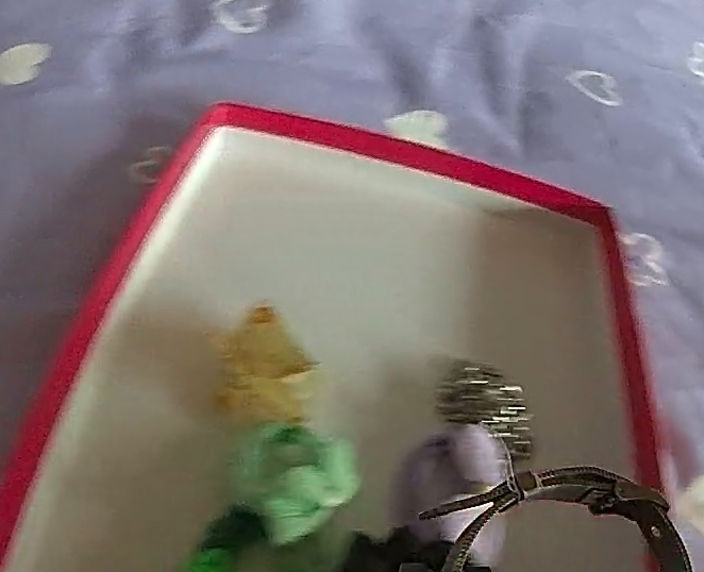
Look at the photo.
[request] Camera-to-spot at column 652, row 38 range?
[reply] 46.3 centimeters
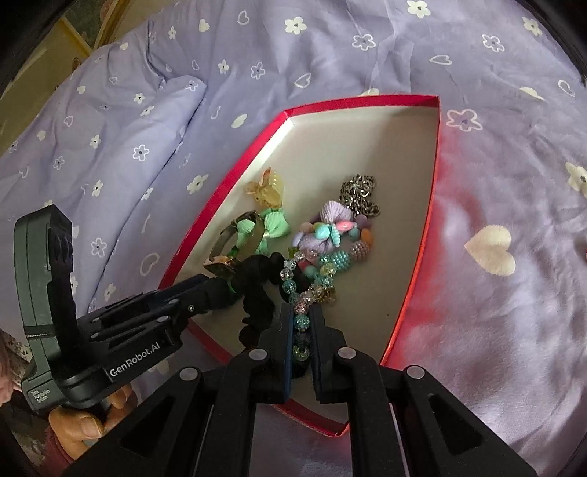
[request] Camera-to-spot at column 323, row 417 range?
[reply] 9.4 centimeters
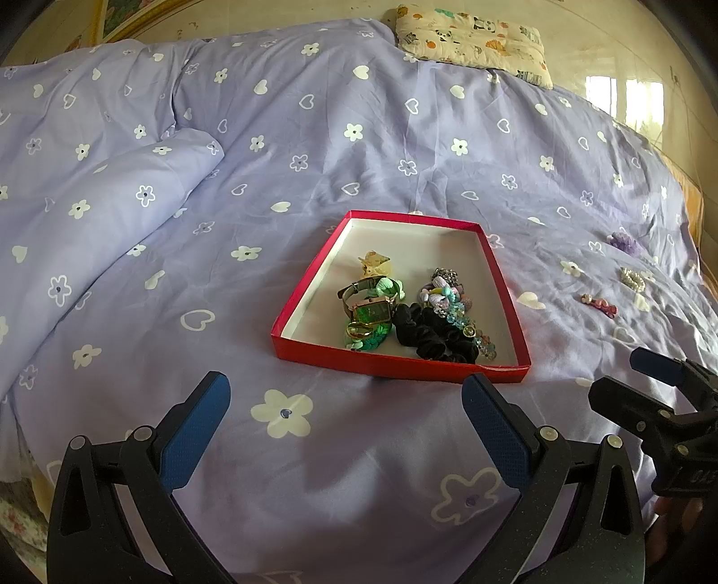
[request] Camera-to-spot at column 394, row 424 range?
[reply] 15.7 centimeters
